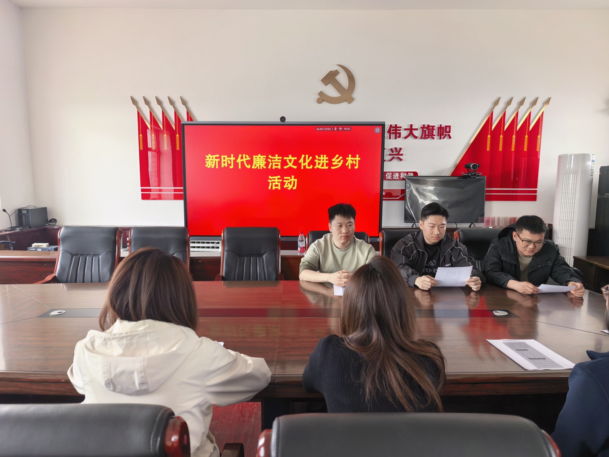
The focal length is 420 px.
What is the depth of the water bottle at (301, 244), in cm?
384.3
